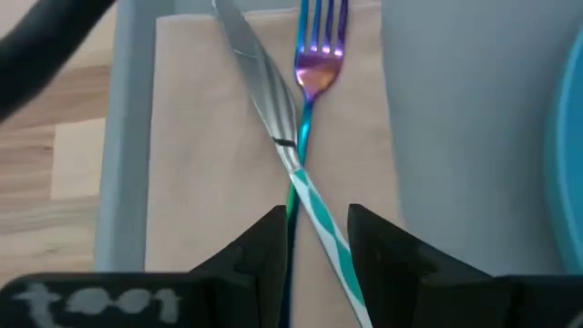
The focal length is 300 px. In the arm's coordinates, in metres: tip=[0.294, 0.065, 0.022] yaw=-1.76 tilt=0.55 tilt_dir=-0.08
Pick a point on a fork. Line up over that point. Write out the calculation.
Fork: at (318, 46)
Going straight down, the gripper lands at: (320, 219)
Offset right in the picture ≈ 0.000 m
Offset up in the picture ≈ 0.089 m
Picture right, in the arm's axes = (cos(yaw), sin(yaw)) = (cos(-1.76), sin(-1.76)) = (-0.188, -0.982)
Picture up, in the arm's axes = (-sin(yaw), cos(yaw)) = (0.982, -0.188)
Move = offset right × picture right + offset up × picture up = 0.000 × (-0.188, -0.982) + 0.089 × (0.982, -0.188) = (0.087, -0.017) m
New position = tip + move = (0.294, 0.065) + (0.087, -0.017) = (0.381, 0.048) m
Length of the move = √(0.087² + (-0.017)²) = 0.089 m
Lined up before moving (within 0.02 m)? 0.089 ≥ 0.02, so no
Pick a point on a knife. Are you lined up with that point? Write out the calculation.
Knife: at (260, 67)
Going straight down, the gripper lands at: (320, 219)
Offset right in the picture ≈ -0.029 m
Offset up in the picture ≈ 0.075 m
Picture right, in the arm's axes = (cos(yaw), sin(yaw)) = (cos(-1.76), sin(-1.76)) = (-0.188, -0.982)
Picture up, in the arm's axes = (-sin(yaw), cos(yaw)) = (0.982, -0.188)
Move = offset right × picture right + offset up × picture up = -0.029 × (-0.188, -0.982) + 0.075 × (0.982, -0.188) = (0.079, 0.014) m
New position = tip + move = (0.294, 0.065) + (0.079, 0.014) = (0.373, 0.079) m
Length of the move = √(0.079² + 0.014²) = 0.080 m
Lined up (within 0.02 m)? 0.080 ≥ 0.02, so no
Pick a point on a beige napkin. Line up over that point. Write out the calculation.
Beige napkin: at (209, 182)
Going straight down, the gripper lands at: (320, 219)
Offset right in the picture ≈ -0.053 m
Offset up in the picture ≈ 0.018 m
Picture right, in the arm's axes = (cos(yaw), sin(yaw)) = (cos(-1.76), sin(-1.76)) = (-0.188, -0.982)
Picture up, in the arm's axes = (-sin(yaw), cos(yaw)) = (0.982, -0.188)
Move = offset right × picture right + offset up × picture up = -0.053 × (-0.188, -0.982) + 0.018 × (0.982, -0.188) = (0.028, 0.049) m
New position = tip + move = (0.294, 0.065) + (0.028, 0.049) = (0.322, 0.114) m
Length of the move = √(0.028² + 0.049²) = 0.056 m
Lined up before moving (within 0.02 m)? 0.056 ≥ 0.02, so no
